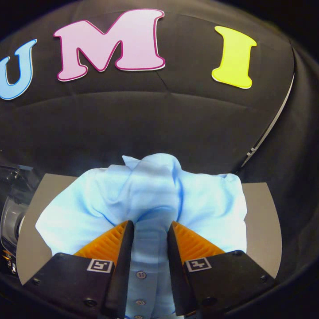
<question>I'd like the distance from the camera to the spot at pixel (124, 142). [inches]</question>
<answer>22.3</answer>
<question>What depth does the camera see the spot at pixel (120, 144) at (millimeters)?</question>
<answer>576</answer>
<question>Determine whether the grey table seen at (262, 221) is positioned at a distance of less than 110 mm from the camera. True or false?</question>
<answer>false</answer>
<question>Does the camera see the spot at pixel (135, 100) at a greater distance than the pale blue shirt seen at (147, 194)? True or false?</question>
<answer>true</answer>
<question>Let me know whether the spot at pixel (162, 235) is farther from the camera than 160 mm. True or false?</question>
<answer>false</answer>
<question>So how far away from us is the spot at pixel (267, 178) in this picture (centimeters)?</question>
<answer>60.3</answer>
